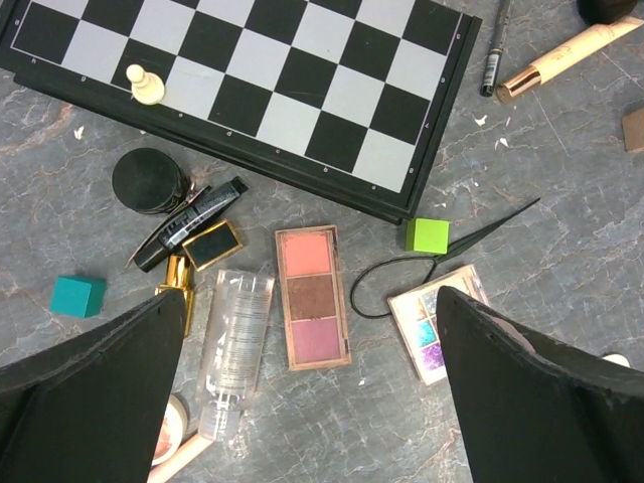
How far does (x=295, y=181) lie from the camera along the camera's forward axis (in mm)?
317

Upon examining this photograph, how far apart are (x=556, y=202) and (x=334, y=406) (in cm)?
24.0

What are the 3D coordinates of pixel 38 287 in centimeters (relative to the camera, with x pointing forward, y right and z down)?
(31.9, -21.2, 3.4)

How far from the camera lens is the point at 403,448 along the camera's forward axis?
1.092 ft

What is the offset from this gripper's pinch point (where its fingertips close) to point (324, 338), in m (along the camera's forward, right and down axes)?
(0.177, 0.006, 0.054)

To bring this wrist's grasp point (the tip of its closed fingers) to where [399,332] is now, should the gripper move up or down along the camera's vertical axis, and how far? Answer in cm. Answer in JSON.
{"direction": "down", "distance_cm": 5.1}

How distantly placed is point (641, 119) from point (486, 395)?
343mm

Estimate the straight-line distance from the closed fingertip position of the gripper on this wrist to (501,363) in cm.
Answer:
6.9

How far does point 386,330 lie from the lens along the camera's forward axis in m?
0.337

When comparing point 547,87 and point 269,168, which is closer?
point 269,168

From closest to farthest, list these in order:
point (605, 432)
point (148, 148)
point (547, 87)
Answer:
point (605, 432) → point (148, 148) → point (547, 87)

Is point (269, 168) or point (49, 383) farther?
point (269, 168)

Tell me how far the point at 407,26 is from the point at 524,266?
20.4 centimetres

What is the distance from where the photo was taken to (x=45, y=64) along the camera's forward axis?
291 mm

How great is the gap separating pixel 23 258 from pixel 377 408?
29.1cm

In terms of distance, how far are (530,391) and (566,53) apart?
34.7 cm

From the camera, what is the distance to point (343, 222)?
0.339 meters

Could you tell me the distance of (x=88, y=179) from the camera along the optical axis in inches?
12.85

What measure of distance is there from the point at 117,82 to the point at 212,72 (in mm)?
65

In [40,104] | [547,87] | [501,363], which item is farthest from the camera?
[547,87]

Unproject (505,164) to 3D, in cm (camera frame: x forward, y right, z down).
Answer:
(35.2, 14.8, -6.2)

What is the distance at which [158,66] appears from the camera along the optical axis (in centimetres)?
29.7

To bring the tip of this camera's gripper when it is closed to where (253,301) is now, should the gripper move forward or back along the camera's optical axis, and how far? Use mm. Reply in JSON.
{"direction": "forward", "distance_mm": 145}

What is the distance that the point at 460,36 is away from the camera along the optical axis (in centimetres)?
31.5

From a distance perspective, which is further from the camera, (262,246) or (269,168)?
(262,246)

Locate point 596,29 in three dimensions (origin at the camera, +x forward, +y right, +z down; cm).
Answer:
(34.8, 21.9, -16.9)

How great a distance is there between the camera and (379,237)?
1.117ft
